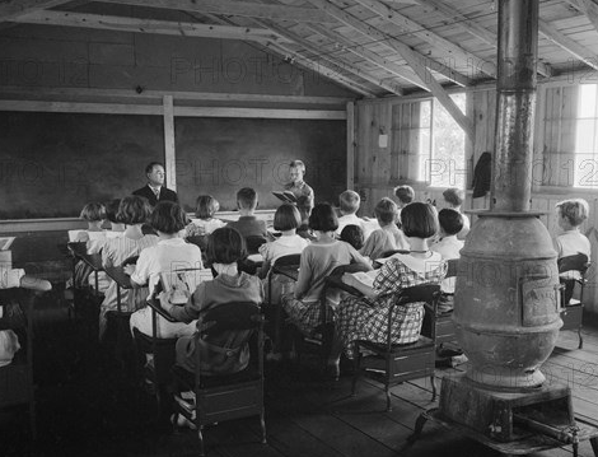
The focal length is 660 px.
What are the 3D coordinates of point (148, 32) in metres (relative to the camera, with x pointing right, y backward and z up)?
(-2.08, -9.19, 2.71)

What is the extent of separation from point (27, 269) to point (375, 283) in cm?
577

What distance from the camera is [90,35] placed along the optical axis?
905 centimetres

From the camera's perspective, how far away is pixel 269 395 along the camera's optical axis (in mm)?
4406

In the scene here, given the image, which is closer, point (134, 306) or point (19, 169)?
point (134, 306)

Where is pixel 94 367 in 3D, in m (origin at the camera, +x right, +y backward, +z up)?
(-1.52, -4.90, -1.04)

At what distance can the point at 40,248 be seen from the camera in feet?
29.1

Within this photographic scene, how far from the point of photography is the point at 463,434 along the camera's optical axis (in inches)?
131

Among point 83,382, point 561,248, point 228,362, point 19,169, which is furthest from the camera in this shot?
point 19,169

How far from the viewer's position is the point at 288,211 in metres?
5.11

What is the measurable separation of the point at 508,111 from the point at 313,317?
2.08 m

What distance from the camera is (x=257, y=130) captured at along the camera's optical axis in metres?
10.3

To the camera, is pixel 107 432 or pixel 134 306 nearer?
pixel 107 432

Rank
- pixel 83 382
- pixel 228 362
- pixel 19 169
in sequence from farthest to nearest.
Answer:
1. pixel 19 169
2. pixel 83 382
3. pixel 228 362

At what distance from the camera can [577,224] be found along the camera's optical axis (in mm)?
5735

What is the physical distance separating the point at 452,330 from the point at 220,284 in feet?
6.86

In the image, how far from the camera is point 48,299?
7240 millimetres

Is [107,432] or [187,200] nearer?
[107,432]

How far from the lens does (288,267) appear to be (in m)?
4.92

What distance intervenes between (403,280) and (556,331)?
3.15 feet

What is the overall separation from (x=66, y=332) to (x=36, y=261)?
3.11m

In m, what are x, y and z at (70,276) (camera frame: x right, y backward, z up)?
(-2.70, -7.78, -0.57)

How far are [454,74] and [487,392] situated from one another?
590cm
